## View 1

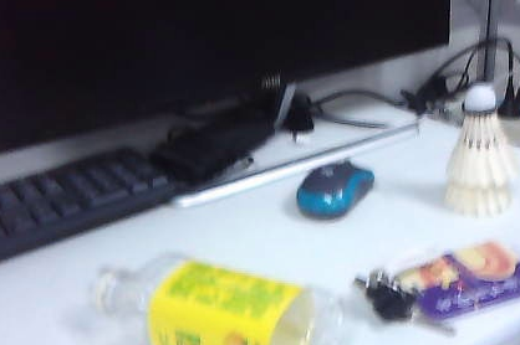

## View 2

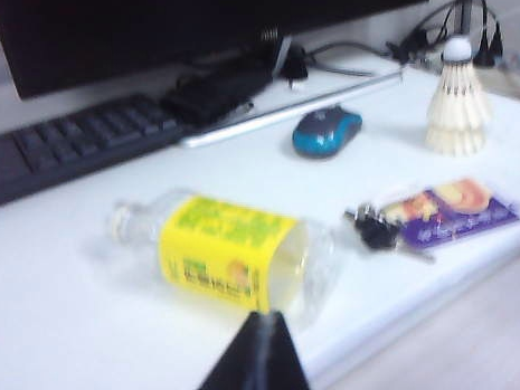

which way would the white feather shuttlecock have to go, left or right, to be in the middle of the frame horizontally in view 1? left
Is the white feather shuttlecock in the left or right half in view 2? right
